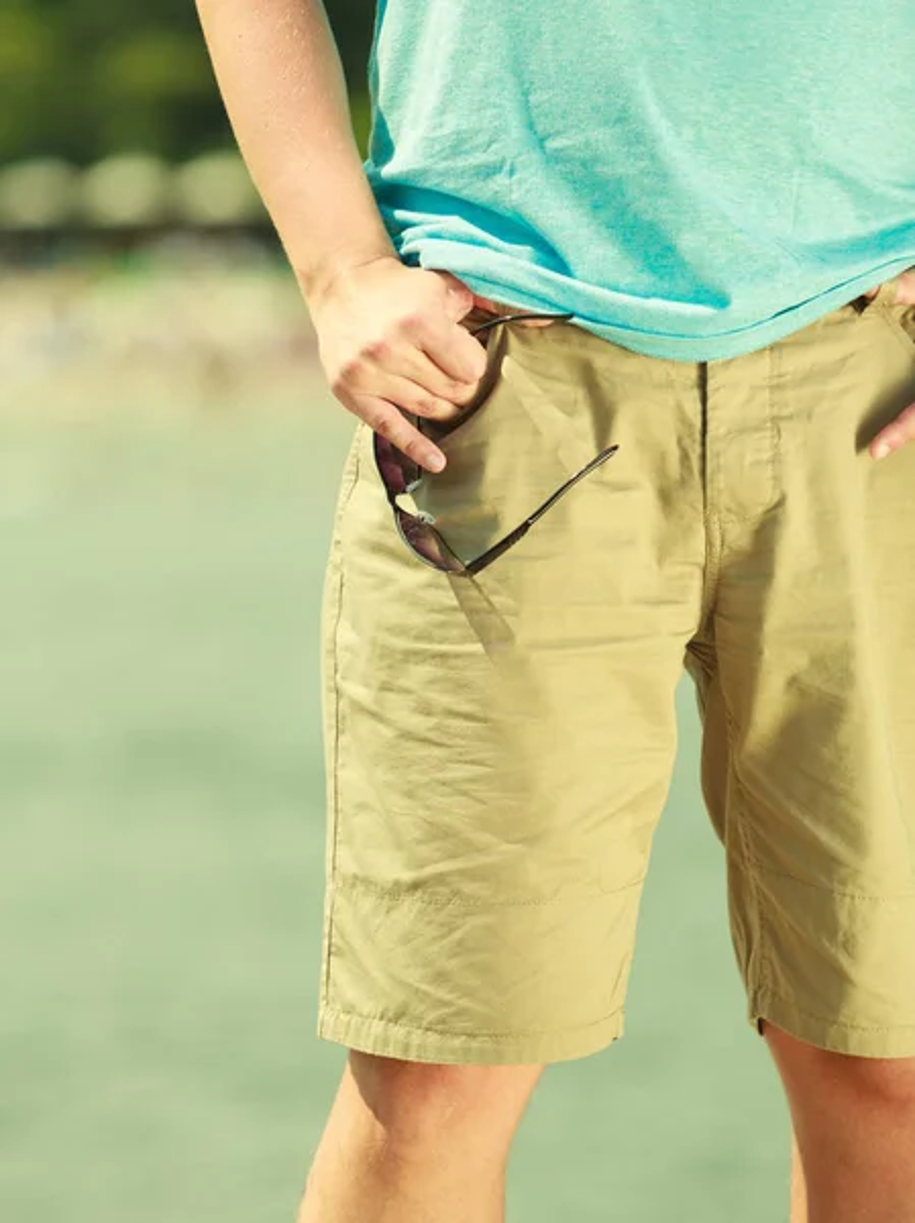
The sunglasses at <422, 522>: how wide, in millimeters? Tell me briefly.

The true width of the sunglasses at <422, 522> is 131 millimeters.

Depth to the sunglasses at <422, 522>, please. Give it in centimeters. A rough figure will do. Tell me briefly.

The distance between the lens and the sunglasses at <422, 522> is 246 centimeters.

